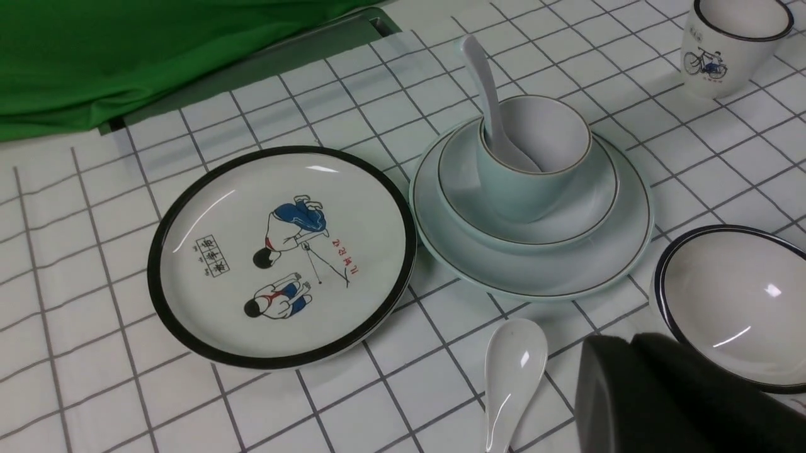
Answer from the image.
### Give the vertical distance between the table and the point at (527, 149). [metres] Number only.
0.047

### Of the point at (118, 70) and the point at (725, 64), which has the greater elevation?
point at (725, 64)

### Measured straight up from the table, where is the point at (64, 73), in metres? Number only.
0.033

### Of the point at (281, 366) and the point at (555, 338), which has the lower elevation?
point at (555, 338)

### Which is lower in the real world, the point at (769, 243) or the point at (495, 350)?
point at (495, 350)

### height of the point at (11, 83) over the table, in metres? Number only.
0.040

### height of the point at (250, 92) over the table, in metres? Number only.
0.000

